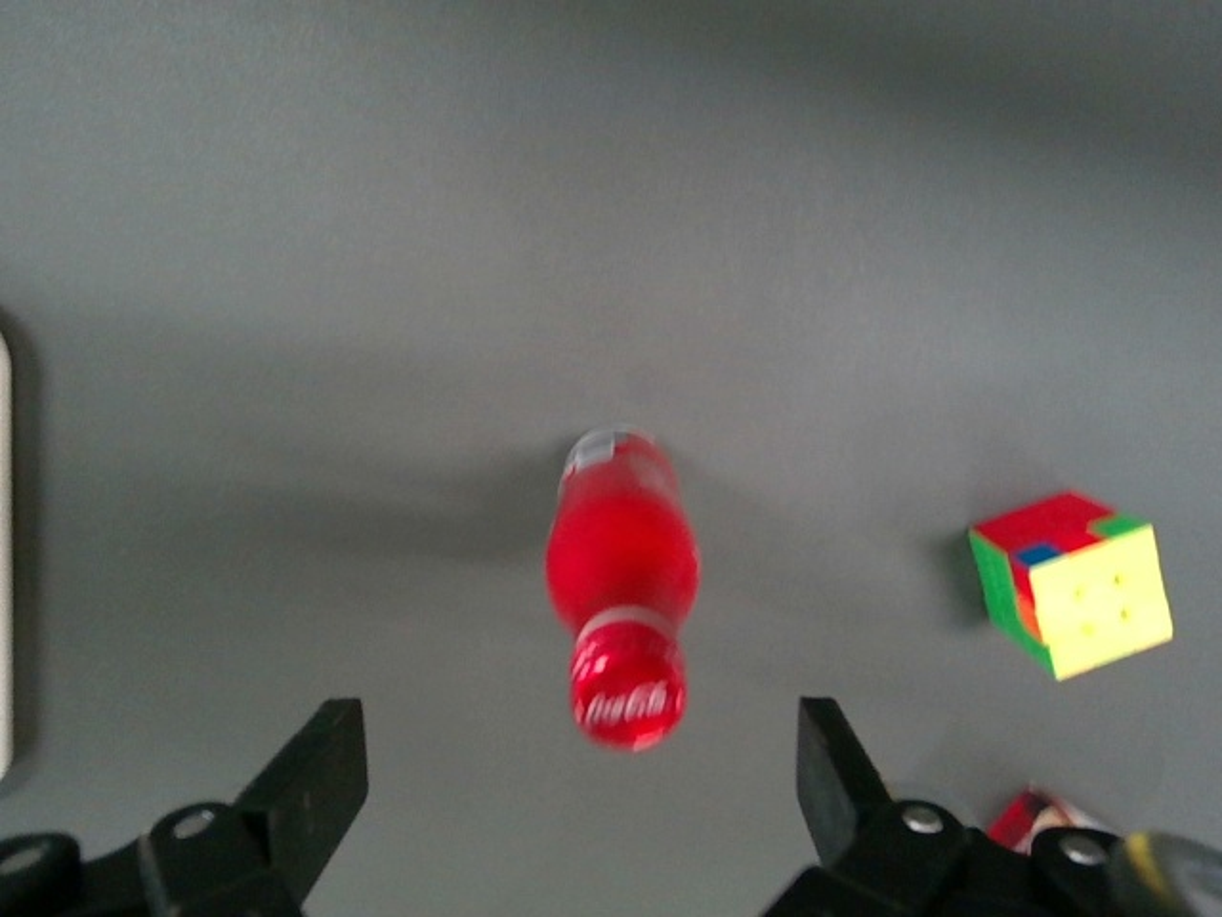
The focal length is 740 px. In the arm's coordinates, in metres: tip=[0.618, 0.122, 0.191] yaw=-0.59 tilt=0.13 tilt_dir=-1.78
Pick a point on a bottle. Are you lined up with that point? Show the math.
Bottle: at (623, 583)
Going straight down, the gripper lands at: (575, 623)
Offset right in the image: about 0.014 m
Offset up in the image: about 0.004 m
Image right, in the arm's axes = (cos(yaw), sin(yaw)) = (cos(-0.59), sin(-0.59)) = (0.831, -0.556)
Image up, in the arm's axes = (-sin(yaw), cos(yaw)) = (0.556, 0.831)
Move = offset right * image right + offset up * image up = 0.014 * (0.831, -0.556) + 0.004 * (0.556, 0.831) = (0.014, -0.004) m
Target = tip + move = (0.618, 0.122) + (0.014, -0.004) = (0.632, 0.118) m
Length of the move = sqrt(0.014^2 + (-0.004)^2) = 0.015 m
Lined up (within 0.02 m)? 0.015 < 0.02, so yes
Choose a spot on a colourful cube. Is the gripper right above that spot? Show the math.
Colourful cube: at (1070, 583)
Going straight down, the gripper lands at: (575, 623)
Offset right in the image: about 0.216 m
Offset up in the image: about -0.048 m, after correcting for the viewing angle (in raw pixels, the point is above the landing spot)
Image right, in the arm's axes = (cos(yaw), sin(yaw)) = (cos(-0.59), sin(-0.59)) = (0.831, -0.556)
Image up, in the arm's axes = (-sin(yaw), cos(yaw)) = (0.556, 0.831)
Move = offset right * image right + offset up * image up = 0.216 * (0.831, -0.556) + (-0.048) * (0.556, 0.831) = (0.153, -0.160) m
Target = tip + move = (0.618, 0.122) + (0.153, -0.160) = (0.771, -0.038) m
Length of the move = sqrt(0.153^2 + (-0.160)^2) = 0.221 m
Lined up (within 0.02 m)? 0.221 >= 0.02, so no
